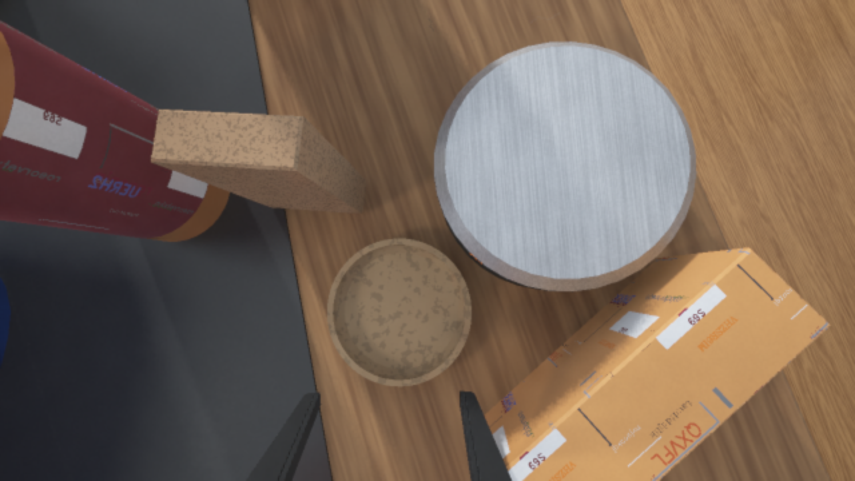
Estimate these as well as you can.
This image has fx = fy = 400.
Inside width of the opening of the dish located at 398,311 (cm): 5.2
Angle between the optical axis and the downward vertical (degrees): 8
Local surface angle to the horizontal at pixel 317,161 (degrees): 90
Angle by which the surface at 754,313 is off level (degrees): 0
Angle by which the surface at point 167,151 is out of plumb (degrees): 90
